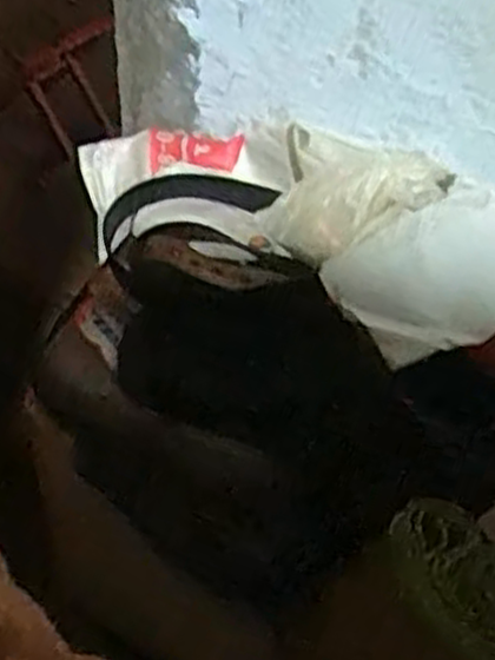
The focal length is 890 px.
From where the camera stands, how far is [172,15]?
2.637 feet

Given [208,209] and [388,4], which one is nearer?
[388,4]

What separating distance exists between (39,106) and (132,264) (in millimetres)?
1197

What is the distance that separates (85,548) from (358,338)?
0.31 meters

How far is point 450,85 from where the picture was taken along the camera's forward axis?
2.278 feet

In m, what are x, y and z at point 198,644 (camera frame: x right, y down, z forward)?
(-0.043, 0.277, 0.752)

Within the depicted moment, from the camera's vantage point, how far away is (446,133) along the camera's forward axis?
0.72 m

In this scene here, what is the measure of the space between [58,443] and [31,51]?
1.25 metres

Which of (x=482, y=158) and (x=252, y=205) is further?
(x=252, y=205)

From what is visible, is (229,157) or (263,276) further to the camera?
(229,157)

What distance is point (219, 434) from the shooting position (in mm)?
690

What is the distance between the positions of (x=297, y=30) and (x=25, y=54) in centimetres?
120.1

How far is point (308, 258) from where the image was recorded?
748 mm

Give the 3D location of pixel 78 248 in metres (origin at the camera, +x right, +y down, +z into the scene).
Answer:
(-0.366, -0.170, 1.930)

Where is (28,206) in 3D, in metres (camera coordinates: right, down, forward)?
(-0.465, -0.255, 1.910)

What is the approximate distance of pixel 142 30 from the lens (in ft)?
2.74

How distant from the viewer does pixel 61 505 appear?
763mm

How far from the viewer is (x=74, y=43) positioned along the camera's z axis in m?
1.77

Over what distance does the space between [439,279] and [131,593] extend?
37.5 cm

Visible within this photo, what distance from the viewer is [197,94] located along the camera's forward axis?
848mm

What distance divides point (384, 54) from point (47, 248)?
1.32m
